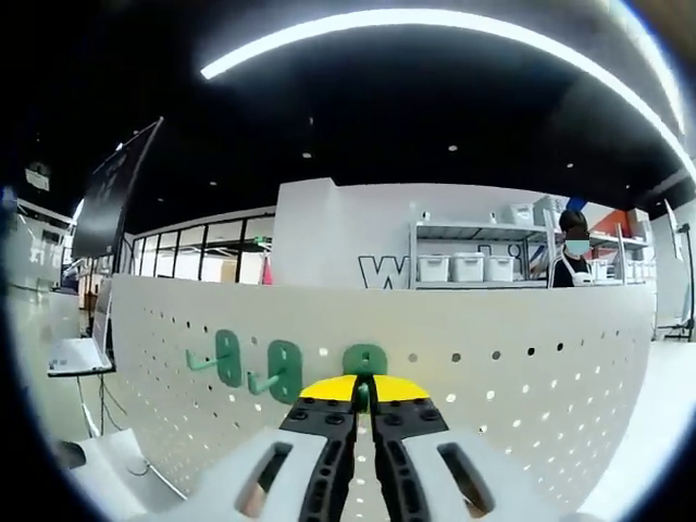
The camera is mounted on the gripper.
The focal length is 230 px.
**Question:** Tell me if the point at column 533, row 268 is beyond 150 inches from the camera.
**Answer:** No

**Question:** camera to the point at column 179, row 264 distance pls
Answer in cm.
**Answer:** I'd estimate 370.3 centimeters.

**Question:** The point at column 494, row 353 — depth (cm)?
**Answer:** Roughly 11.1 centimeters.

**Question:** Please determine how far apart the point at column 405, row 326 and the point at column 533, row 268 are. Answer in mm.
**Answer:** Approximately 2949 millimeters.

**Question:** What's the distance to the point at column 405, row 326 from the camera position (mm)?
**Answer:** 123 millimeters or so.

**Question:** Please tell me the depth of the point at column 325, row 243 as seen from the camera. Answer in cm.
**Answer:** Roughly 266.2 centimeters from the viewpoint.

